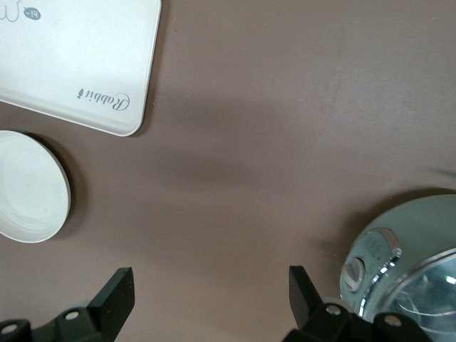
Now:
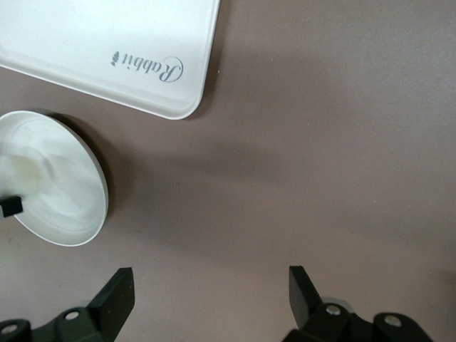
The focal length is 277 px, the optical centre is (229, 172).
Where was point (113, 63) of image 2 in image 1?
[79, 97]
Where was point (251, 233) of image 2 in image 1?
[181, 222]
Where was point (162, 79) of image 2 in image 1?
[114, 108]
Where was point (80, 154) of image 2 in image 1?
[49, 165]
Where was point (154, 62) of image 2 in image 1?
[109, 96]
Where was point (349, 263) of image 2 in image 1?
[252, 241]
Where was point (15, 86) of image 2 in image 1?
out of view
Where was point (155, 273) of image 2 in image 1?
[107, 264]
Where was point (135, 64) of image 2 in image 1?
[95, 97]
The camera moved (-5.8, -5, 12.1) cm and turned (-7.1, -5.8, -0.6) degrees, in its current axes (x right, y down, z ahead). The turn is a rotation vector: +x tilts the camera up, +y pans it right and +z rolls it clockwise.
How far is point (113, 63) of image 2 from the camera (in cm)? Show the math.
In image 1: (79, 97)
Lens distortion: small
With the camera's turn undone = (79, 97) rotated by (7.1, 5.8, 0.6) degrees = (109, 62)
Parallax in x = 109 − 113 = -4 px, too small to triangulate
Depth by eye ≈ 30.9 cm
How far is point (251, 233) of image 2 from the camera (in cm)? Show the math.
In image 1: (181, 222)
Lens distortion: small
With the camera's turn undone = (181, 222) rotated by (7.1, 5.8, 0.6) degrees = (210, 186)
Parallax in y = 186 − 233 = -47 px
Pixels from centre = 186 − 172 = 14 px
Depth = (focal length × move down − pixels from centre × move ahead) ÷ parallax = (277 × (-5) − 14 × 12.1) ÷ (-47) = (-1385 − 169.4) ÷ (-47) = -1554.4 ÷ (-47) = 33.1 cm
